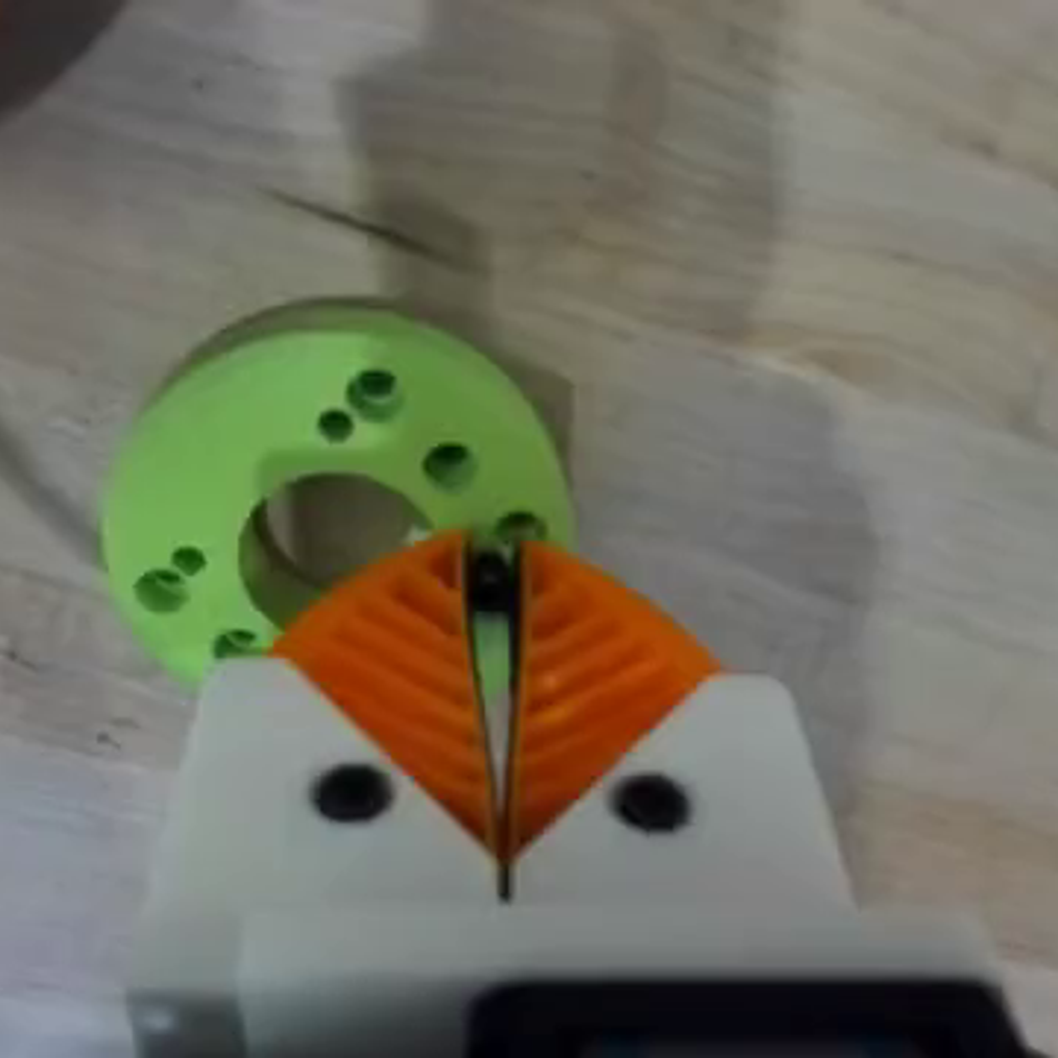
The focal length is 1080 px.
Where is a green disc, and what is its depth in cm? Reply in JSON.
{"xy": [333, 392], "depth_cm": 18.5}
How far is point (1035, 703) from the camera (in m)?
0.252
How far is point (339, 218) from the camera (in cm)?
19.2
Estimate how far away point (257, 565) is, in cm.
21.3
